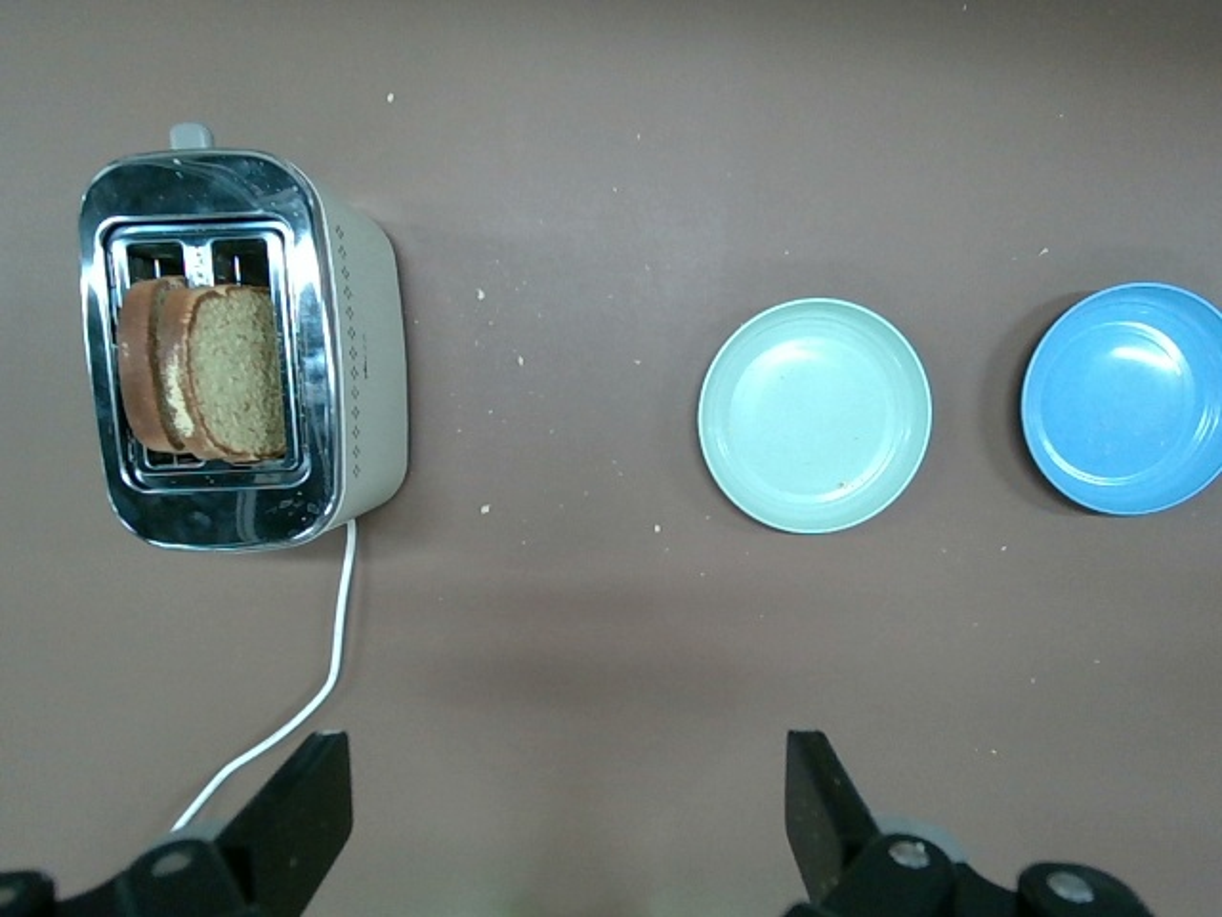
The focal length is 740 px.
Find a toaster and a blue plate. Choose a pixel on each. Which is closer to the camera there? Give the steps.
Toaster: at (197, 211), depth ≈ 44.7 cm
Blue plate: at (1121, 390), depth ≈ 63.9 cm
Comparison: 44.7 < 63.9
Closer to the camera: toaster
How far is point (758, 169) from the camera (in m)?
0.625
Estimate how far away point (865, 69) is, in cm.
61.7
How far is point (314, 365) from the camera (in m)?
0.460
